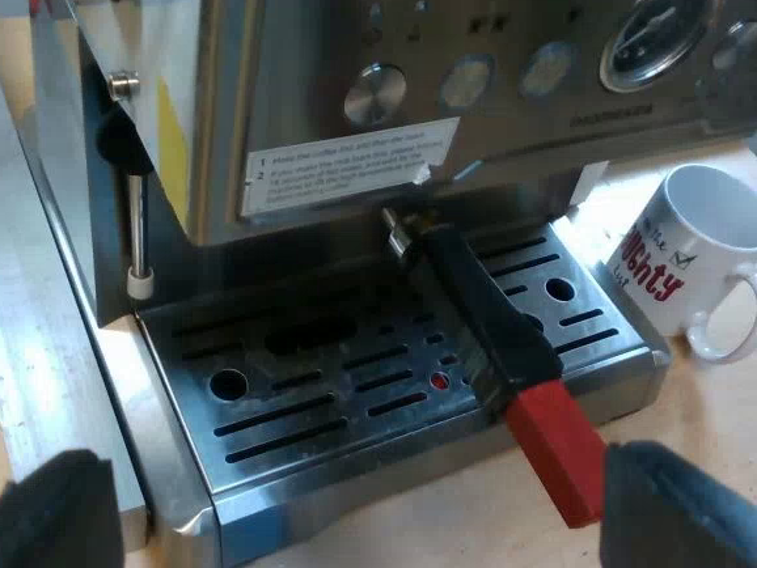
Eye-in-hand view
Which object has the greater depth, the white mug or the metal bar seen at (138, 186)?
the white mug

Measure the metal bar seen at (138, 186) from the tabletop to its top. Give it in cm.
15.9 centimetres

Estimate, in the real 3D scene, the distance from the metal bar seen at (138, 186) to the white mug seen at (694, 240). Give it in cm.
34.9 centimetres

